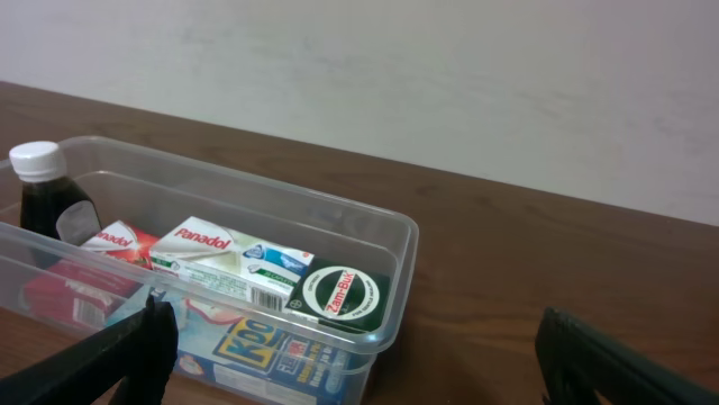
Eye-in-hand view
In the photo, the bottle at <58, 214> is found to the left of the gripper.
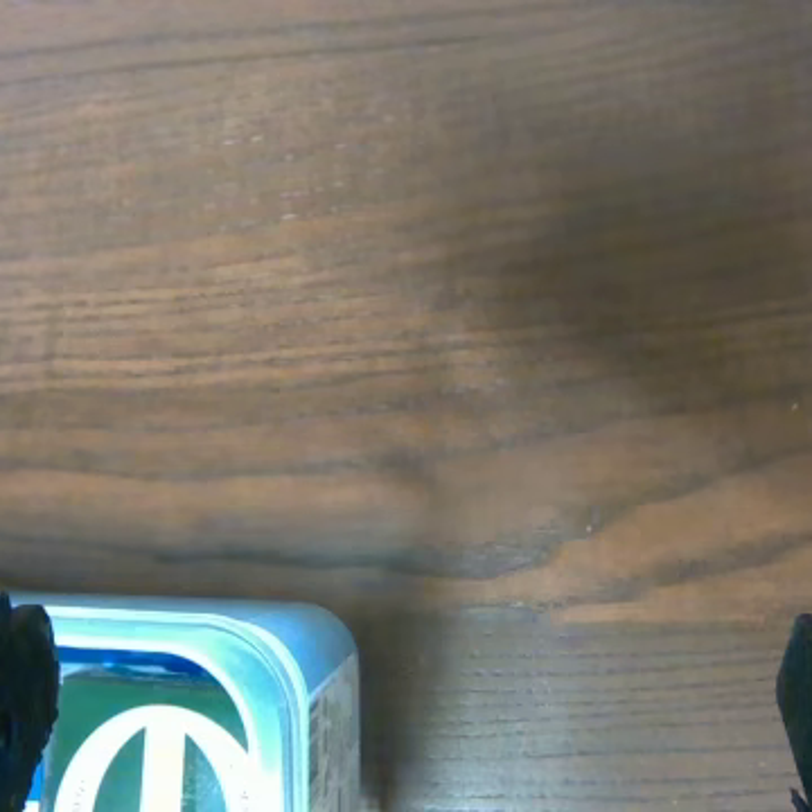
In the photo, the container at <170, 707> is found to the left of the gripper.
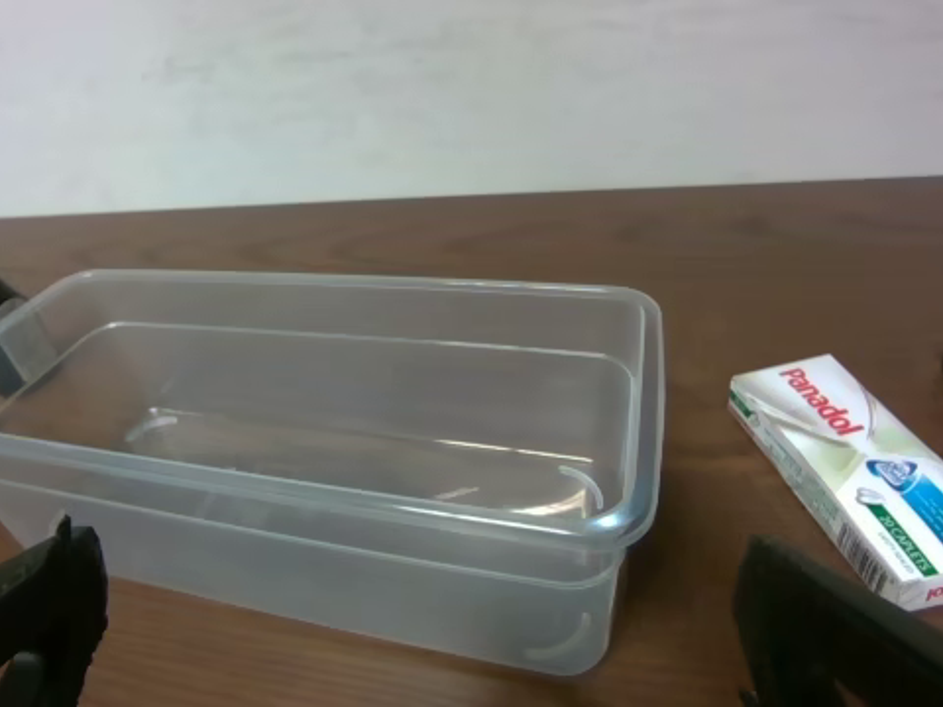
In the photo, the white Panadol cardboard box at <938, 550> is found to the right of the gripper.
